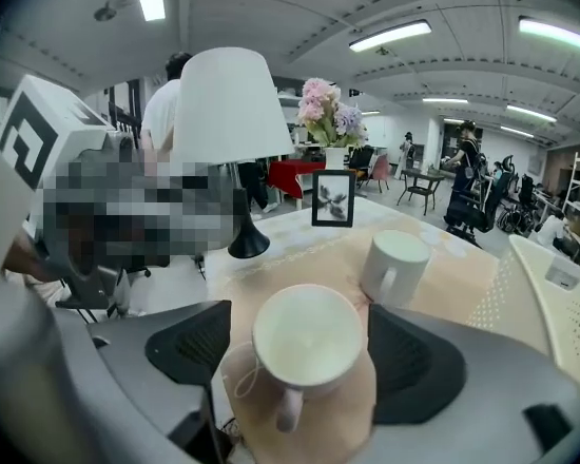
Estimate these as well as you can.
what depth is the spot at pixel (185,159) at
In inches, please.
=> 7.0 in
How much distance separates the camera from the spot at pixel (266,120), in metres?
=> 0.186 m
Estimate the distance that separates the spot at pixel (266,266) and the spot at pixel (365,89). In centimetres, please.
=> 519.5 cm
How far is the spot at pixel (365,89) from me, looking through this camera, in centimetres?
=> 309.7 cm
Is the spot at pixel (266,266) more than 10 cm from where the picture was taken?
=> yes
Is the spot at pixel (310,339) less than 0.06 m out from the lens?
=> no
